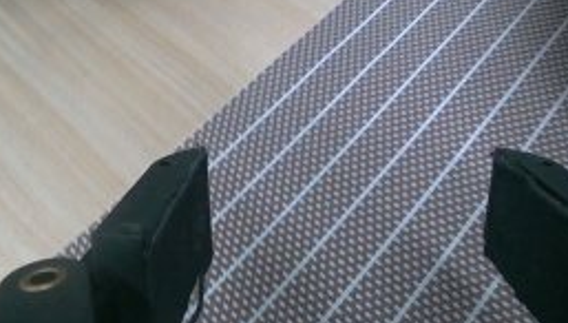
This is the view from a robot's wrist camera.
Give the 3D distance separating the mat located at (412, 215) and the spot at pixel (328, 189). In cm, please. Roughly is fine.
2
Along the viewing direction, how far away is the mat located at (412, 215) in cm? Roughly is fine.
12
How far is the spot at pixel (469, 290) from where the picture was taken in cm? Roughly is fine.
11
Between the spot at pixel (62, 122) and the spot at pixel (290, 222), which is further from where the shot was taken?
spot at pixel (62, 122)
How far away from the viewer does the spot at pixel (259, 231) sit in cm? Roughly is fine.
13
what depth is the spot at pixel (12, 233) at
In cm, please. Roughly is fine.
14
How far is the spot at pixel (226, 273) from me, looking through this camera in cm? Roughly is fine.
12
